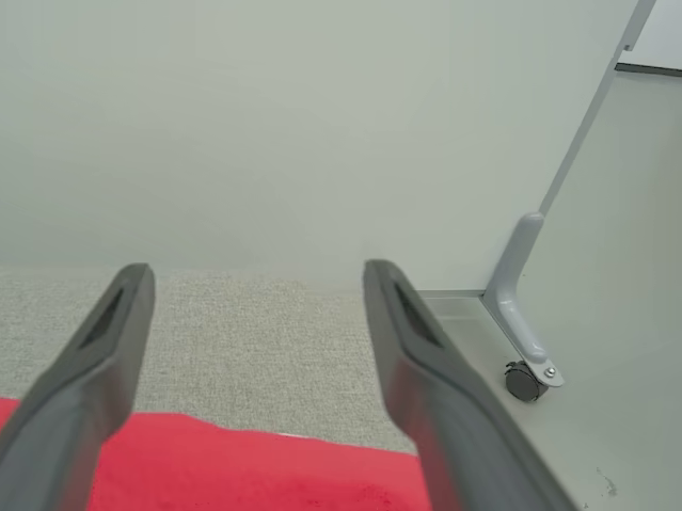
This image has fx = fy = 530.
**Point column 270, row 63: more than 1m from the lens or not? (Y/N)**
N

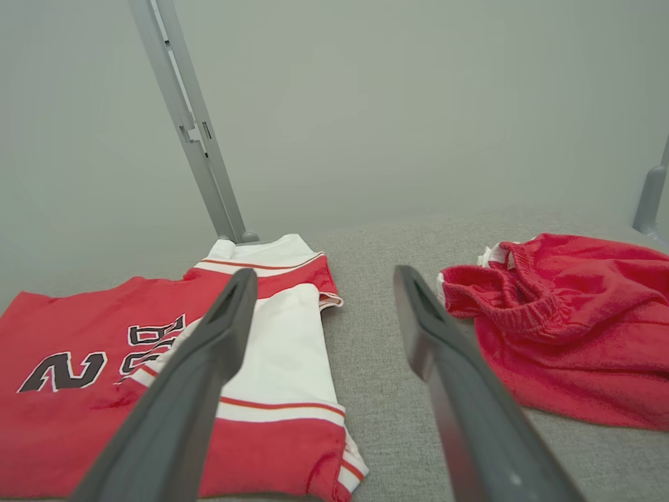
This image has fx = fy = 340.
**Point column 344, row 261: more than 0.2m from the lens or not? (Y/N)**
Y

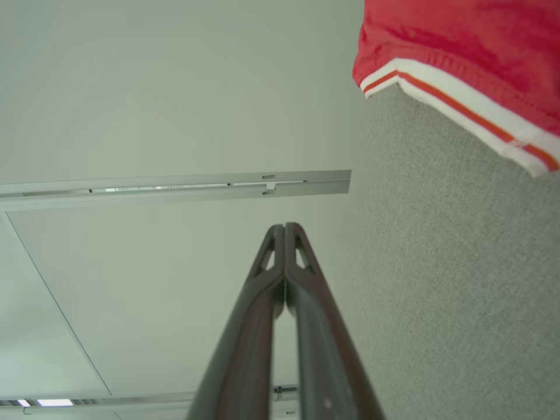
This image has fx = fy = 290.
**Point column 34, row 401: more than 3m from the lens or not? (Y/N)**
N

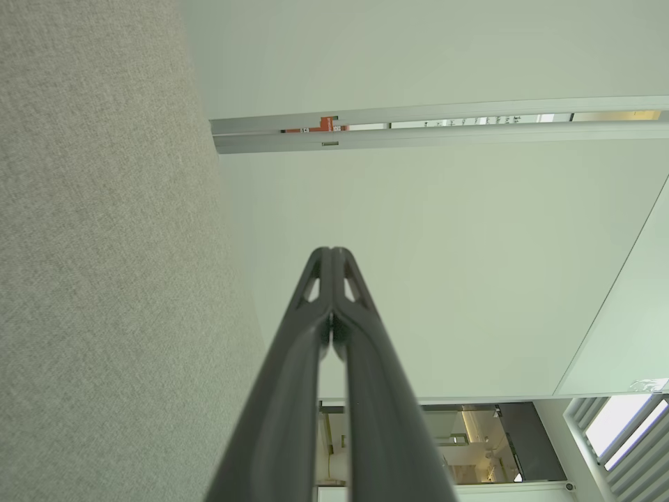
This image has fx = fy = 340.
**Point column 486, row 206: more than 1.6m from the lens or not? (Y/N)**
N

